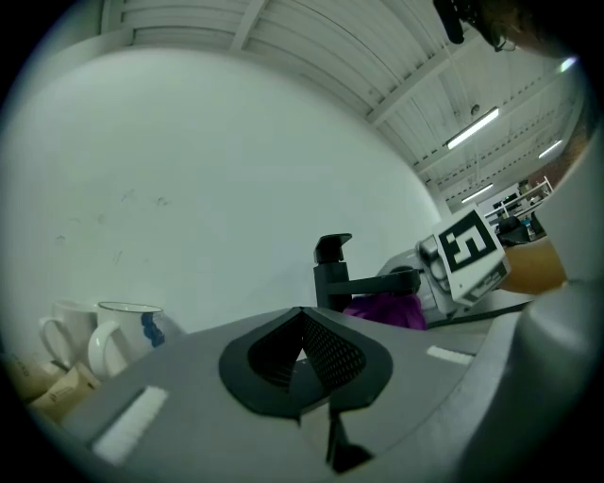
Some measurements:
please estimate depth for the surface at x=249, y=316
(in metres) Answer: 0.189 m
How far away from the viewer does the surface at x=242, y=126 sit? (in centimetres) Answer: 31.3 cm
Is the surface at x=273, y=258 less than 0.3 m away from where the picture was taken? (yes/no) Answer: Yes
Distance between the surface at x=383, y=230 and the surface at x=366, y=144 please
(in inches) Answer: 30.2 in
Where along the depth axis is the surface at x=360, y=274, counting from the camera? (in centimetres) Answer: 34.6 cm
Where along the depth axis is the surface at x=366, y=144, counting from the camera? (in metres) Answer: 0.871 m
